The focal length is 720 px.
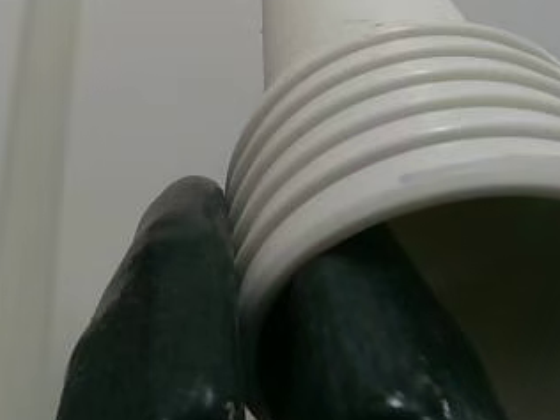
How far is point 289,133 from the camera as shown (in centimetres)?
7.5

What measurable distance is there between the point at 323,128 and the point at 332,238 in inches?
0.48

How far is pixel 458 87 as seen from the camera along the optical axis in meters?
0.071

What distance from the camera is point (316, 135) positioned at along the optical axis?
7.3 centimetres

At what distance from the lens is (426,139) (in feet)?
0.220

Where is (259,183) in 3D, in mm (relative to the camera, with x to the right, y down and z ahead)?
(-2, -3, 76)

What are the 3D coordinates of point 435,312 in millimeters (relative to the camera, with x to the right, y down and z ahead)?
(13, 8, 63)

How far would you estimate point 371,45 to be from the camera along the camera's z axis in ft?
0.256

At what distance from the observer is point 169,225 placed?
69mm

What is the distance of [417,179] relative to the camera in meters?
0.065

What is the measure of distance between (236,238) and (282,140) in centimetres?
1.1

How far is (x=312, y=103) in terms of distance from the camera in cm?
7.6

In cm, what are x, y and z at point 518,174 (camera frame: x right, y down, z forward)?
(2.0, -0.3, 6.5)

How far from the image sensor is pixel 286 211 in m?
0.071
